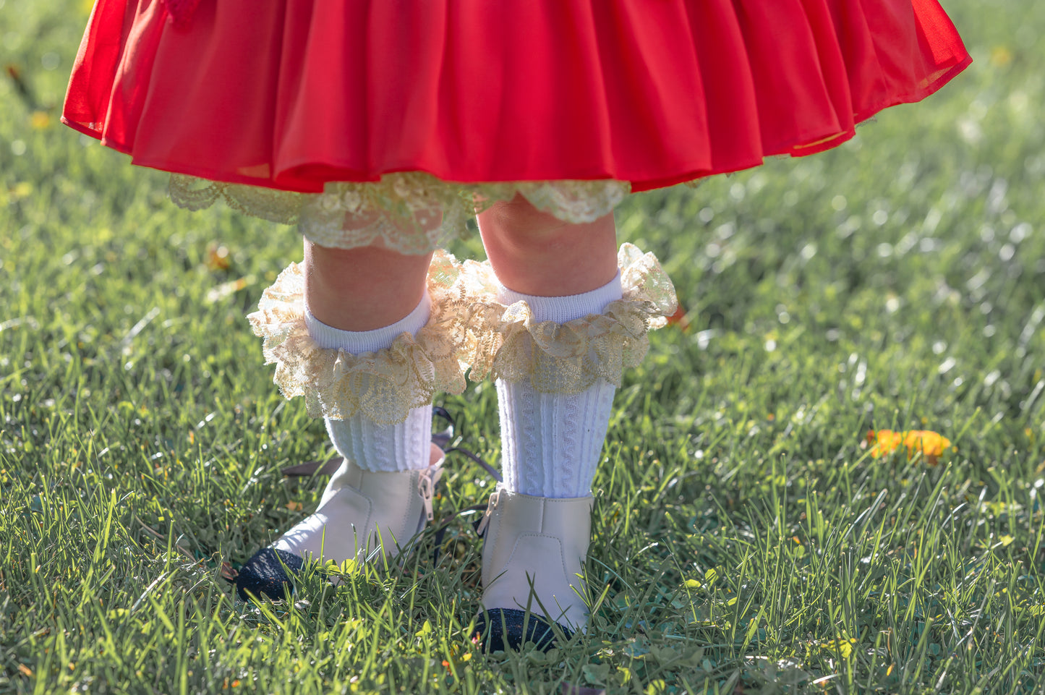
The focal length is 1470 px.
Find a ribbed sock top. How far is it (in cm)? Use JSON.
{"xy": [368, 335], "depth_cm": 90.0}
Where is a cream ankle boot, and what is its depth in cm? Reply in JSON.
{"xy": [356, 538], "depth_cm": 94.1}
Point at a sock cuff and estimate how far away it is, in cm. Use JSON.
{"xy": [566, 302], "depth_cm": 90.5}
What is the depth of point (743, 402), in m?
1.18
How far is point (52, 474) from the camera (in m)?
1.01
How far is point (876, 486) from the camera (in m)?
1.09
